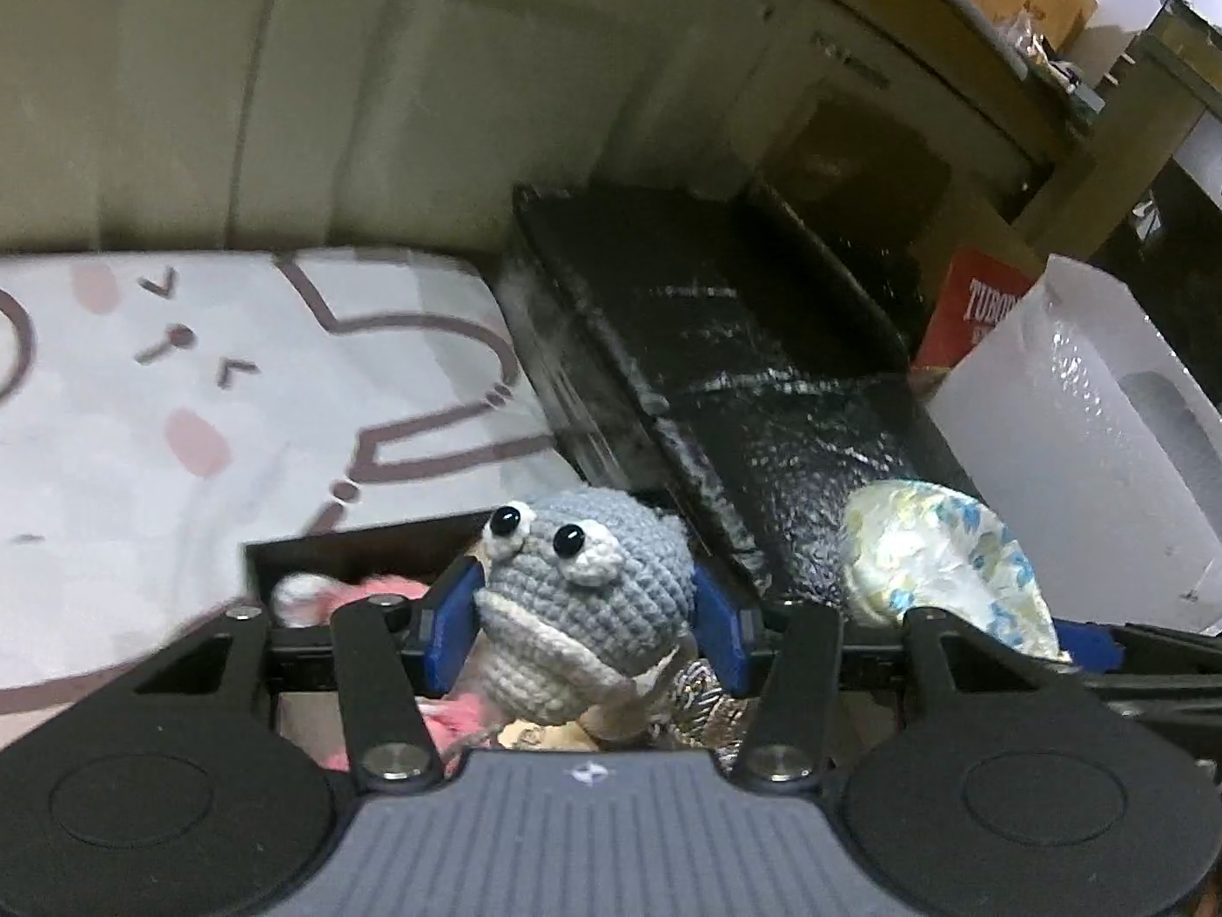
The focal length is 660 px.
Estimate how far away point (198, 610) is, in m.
0.233
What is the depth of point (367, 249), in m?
0.428
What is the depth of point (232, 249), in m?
0.379
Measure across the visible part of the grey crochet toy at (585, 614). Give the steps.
Physical size: about 4.7 cm
Edges: (579, 490), (591, 707)
Size in pixels = sqrt((591 - 579)^2 + (707 - 490)^2) = 217 px
